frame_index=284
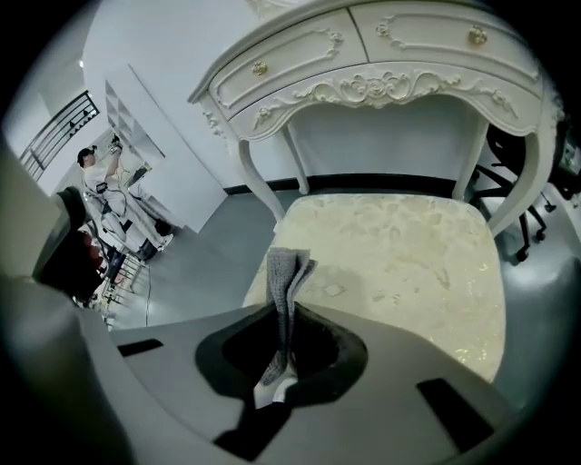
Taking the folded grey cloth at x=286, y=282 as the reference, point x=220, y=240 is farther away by 100.1 cm.
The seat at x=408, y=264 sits 11.6 cm from the camera.
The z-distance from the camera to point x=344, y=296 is 12.8 cm.
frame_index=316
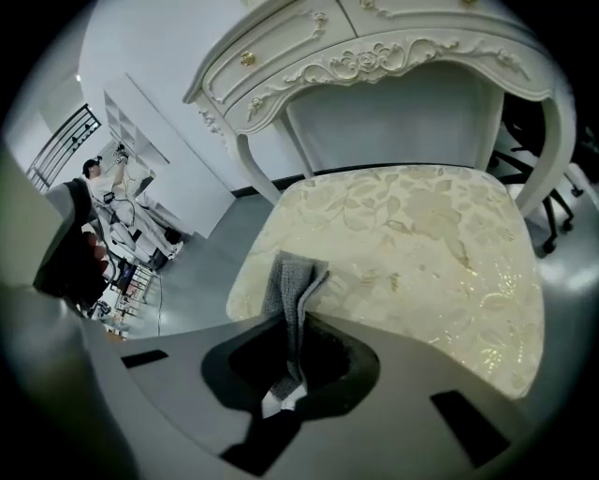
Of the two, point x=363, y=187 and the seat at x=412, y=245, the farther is point x=363, y=187.
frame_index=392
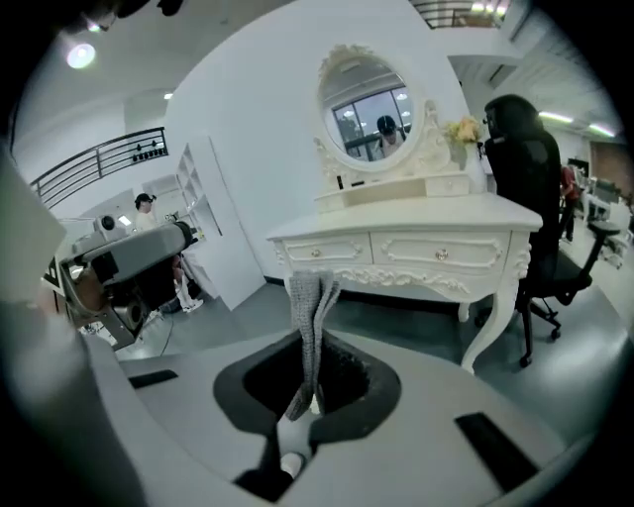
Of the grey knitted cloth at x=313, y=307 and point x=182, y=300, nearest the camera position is the grey knitted cloth at x=313, y=307.
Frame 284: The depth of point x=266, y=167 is 97.7 cm.
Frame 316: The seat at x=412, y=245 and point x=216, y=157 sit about 146.7 cm from each other.
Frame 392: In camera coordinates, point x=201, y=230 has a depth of 175.3 cm.
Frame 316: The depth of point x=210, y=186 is 125.4 cm.
